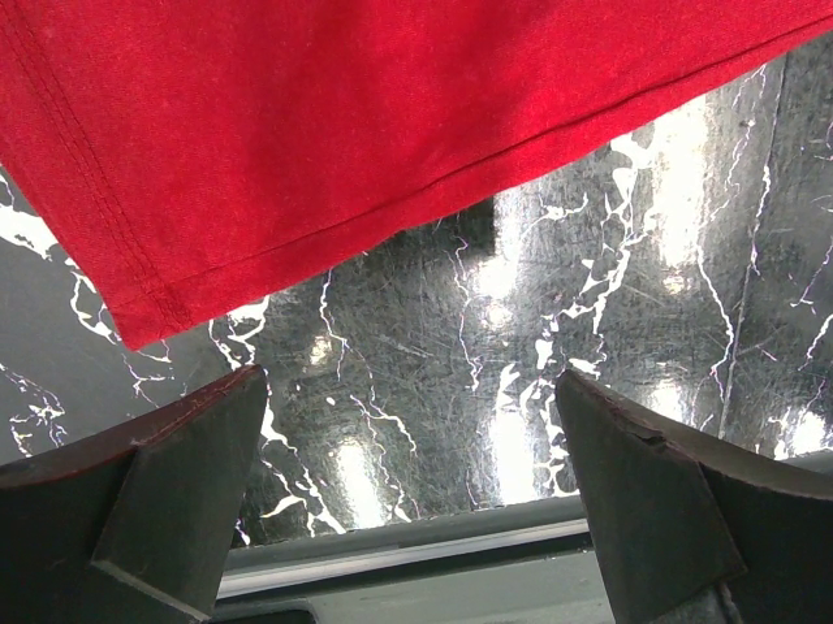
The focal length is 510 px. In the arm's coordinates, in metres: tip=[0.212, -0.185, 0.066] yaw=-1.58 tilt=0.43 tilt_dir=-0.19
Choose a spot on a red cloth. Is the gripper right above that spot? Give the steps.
Red cloth: at (212, 150)
Where the gripper would land: (401, 303)
Error right in the picture ≈ -0.063 m
Error up in the picture ≈ 0.058 m
Picture right, in the arm's axes = (cos(yaw), sin(yaw)) = (cos(-1.58), sin(-1.58)) = (-0.009, -1.000)
Picture up, in the arm's axes = (-sin(yaw), cos(yaw)) = (1.000, -0.009)
Move = error right × picture right + error up × picture up = -0.063 × (-0.009, -1.000) + 0.058 × (1.000, -0.009) = (0.059, 0.062) m
Target = tip + move = (0.212, -0.185) + (0.059, 0.062) = (0.271, -0.123) m
Distance to move = √(0.059² + 0.062²) = 0.086 m
Lined up (within 0.02 m)? 0.086 ≥ 0.02, so no
